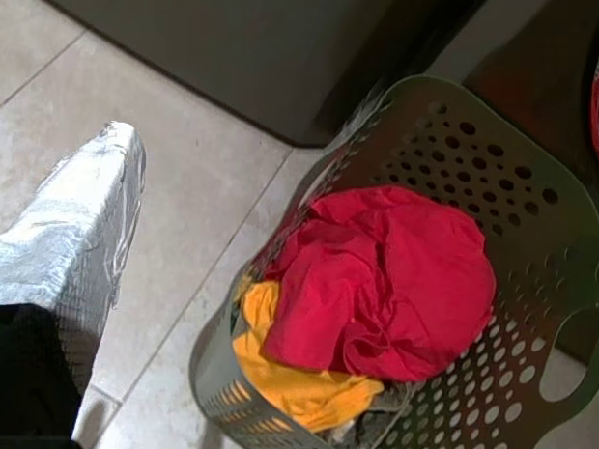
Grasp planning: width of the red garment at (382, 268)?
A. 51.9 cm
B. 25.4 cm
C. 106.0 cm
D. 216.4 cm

B.

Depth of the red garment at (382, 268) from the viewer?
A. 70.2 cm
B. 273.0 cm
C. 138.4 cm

A.

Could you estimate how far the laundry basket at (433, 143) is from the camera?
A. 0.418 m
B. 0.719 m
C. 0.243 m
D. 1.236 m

B.

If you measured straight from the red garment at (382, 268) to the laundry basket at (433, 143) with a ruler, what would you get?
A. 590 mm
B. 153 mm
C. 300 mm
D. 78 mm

B.

